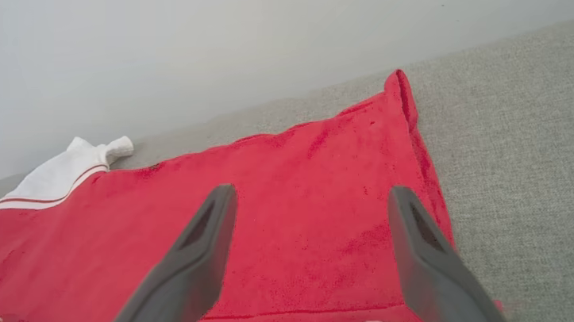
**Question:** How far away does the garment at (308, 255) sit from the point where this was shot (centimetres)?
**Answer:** About 21.3 centimetres.

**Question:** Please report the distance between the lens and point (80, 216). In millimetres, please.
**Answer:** About 346 millimetres.

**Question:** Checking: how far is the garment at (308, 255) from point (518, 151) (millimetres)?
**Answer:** About 126 millimetres.

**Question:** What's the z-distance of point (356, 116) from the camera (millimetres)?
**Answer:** About 270 millimetres.

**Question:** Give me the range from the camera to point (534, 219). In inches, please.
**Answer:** About 6.9 inches.

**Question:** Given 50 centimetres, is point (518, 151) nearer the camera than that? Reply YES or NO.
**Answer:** YES.

